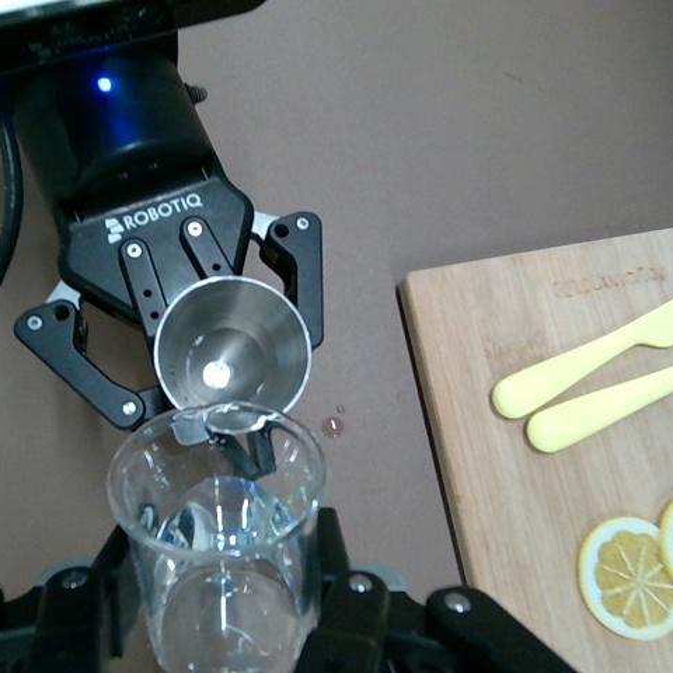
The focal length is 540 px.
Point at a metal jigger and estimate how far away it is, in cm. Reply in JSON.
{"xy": [234, 352], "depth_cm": 18.1}
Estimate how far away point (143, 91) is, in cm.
16.9
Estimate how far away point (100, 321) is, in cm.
31.5
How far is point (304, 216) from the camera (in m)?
0.197
